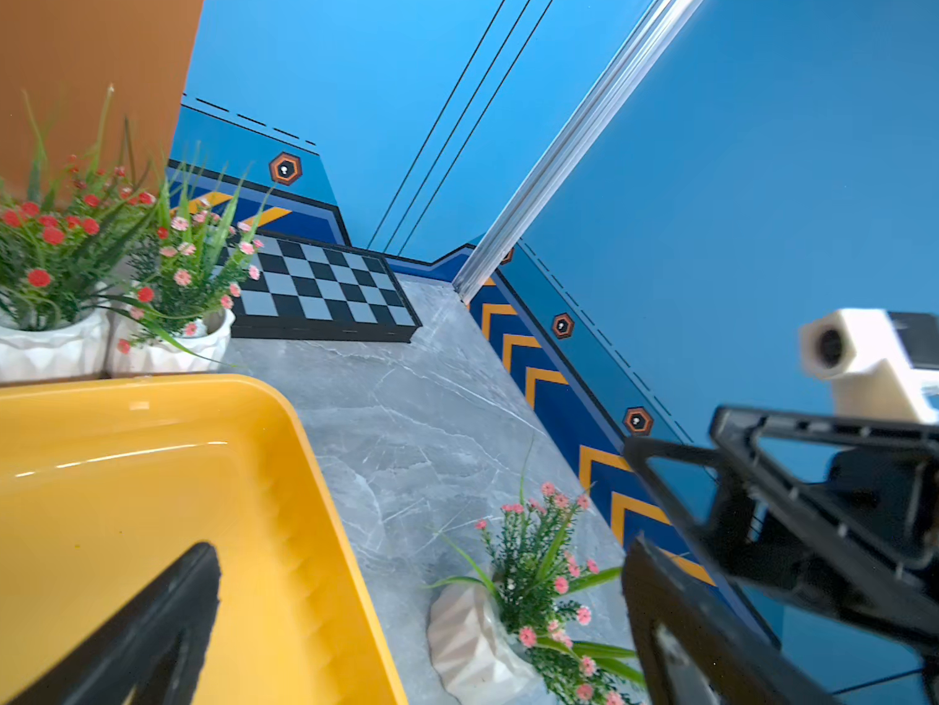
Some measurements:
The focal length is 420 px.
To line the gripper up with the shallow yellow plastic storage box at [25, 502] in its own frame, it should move 26.5 cm to the left and 13.5 cm down.
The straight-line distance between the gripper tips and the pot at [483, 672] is 30.6 cm.
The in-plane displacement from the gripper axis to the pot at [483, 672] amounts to 4.7 cm to the right and 28.1 cm down.
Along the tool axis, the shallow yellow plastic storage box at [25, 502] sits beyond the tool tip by 13.5 cm.
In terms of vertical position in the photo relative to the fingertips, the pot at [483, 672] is further down.
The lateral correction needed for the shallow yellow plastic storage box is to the left.
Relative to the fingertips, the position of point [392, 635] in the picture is lower.
